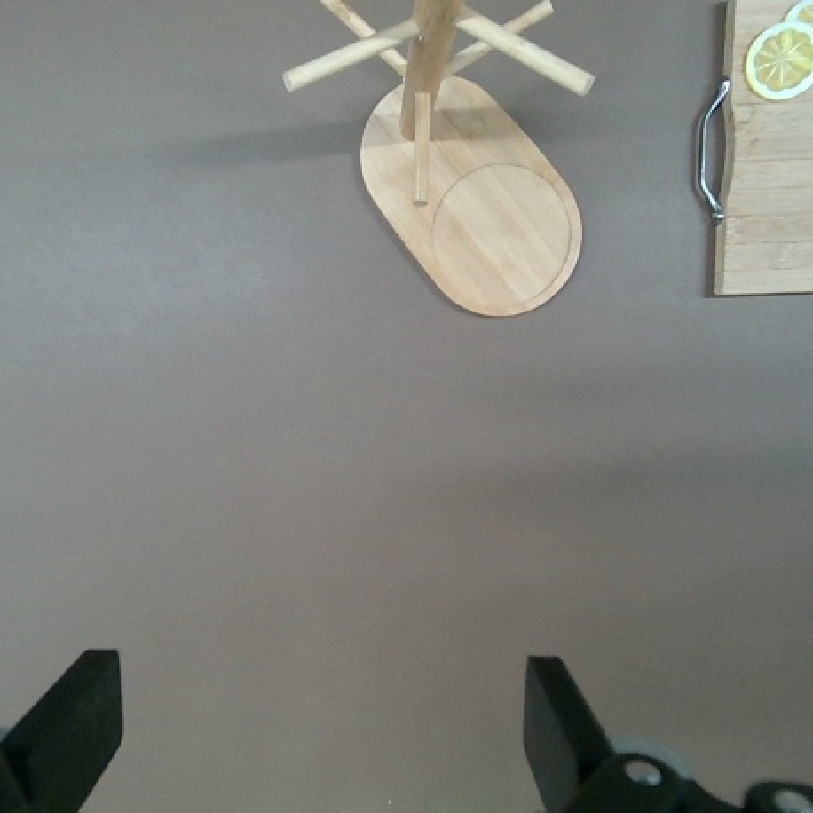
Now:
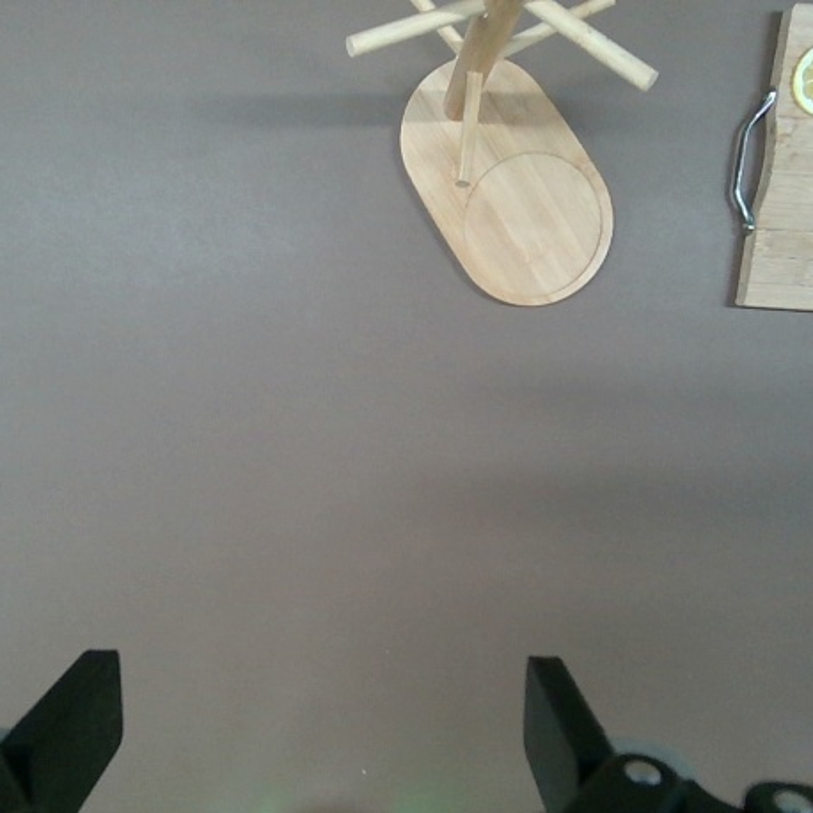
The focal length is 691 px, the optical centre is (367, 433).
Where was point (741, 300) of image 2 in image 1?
[719, 290]
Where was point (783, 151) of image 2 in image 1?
[744, 138]
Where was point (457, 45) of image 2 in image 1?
[402, 68]
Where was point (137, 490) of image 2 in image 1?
[134, 537]
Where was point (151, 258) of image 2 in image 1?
[127, 305]
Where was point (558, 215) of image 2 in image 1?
[525, 223]
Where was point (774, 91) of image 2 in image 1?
[728, 80]
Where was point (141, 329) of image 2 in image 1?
[123, 376]
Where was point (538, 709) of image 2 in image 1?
on the gripper
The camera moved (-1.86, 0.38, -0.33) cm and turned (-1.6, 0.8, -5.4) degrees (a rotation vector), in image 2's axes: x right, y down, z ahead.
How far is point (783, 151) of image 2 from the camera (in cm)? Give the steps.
Same point in image 1: (744, 138)
Lens distortion: small
Corrected for the turn = (744, 138) rotated by (1.6, -0.8, 5.4) degrees = (763, 154)
Parallax in x = 763 - 783 = -20 px
Pixels from centre = 763 - 367 = 396 px
Depth = (focal length * move right - pixels from centre * move ahead) / parallax = (691 * (-1.86) - 396 * (-0.33)) / (-20) = (-1285.26 - (-130.68)) / (-20) = -1154.58 / (-20) = 57.7 cm
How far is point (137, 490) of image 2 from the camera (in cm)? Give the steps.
Same point in image 1: (134, 537)
Lens distortion: small
Corrected for the turn = (134, 537) rotated by (1.6, -0.8, 5.4) degrees = (116, 495)
Parallax in x = 116 - 137 = -21 px
Pixels from centre = 116 - 367 = -251 px
Depth = (focal length * move right - pixels from centre * move ahead) / parallax = (691 * (-1.86) - (-251) * (-0.33)) / (-21) = (-1285.26 - 82.83) / (-21) = -1368.09 / (-21) = 65.1 cm
